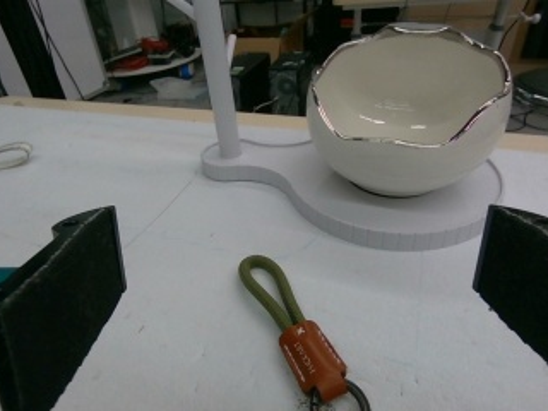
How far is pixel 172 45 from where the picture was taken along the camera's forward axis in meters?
2.86

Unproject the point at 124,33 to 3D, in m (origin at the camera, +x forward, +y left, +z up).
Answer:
(2.579, 1.062, 1.219)

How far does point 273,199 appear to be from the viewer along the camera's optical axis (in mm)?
313

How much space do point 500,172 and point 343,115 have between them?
14.5 centimetres

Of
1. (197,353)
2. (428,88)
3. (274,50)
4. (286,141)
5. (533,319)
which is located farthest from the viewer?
(274,50)

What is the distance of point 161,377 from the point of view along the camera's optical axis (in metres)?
0.19

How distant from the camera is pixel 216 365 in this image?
0.634ft

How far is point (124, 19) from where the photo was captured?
8.302ft

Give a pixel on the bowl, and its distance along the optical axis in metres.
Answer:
(410, 110), 0.319 metres

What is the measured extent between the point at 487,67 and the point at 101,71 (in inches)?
101.33

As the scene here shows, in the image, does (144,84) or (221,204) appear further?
(144,84)

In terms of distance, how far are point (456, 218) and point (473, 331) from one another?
8.3 centimetres

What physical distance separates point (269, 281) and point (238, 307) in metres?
0.03

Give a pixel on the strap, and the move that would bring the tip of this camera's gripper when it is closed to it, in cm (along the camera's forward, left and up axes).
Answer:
(298, 338), offset (7.6, -0.8, -6.1)

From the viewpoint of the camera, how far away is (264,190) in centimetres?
32.4

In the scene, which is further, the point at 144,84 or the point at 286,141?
the point at 144,84

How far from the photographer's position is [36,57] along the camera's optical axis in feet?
4.00

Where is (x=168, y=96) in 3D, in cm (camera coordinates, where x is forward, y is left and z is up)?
(254.8, 73.1, 75.3)

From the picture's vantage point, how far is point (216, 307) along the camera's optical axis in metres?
0.22
